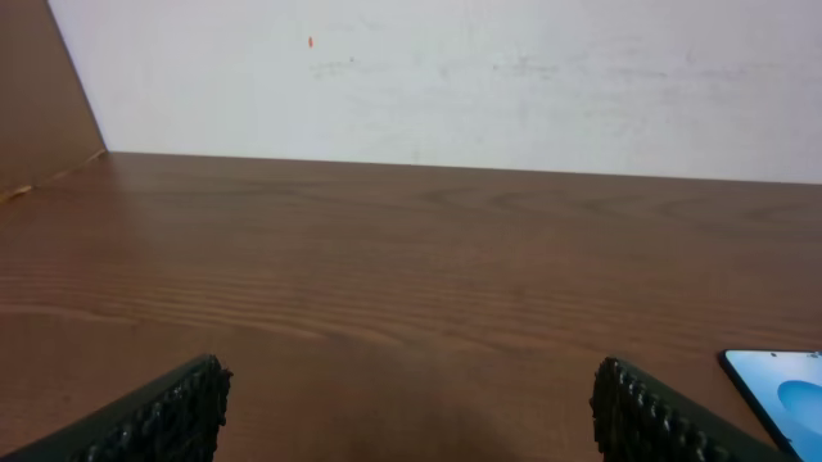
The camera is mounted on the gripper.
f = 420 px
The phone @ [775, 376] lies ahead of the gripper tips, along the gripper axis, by 14.3 centimetres.
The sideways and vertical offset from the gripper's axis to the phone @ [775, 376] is 25.1 centimetres right and 14.5 centimetres down.
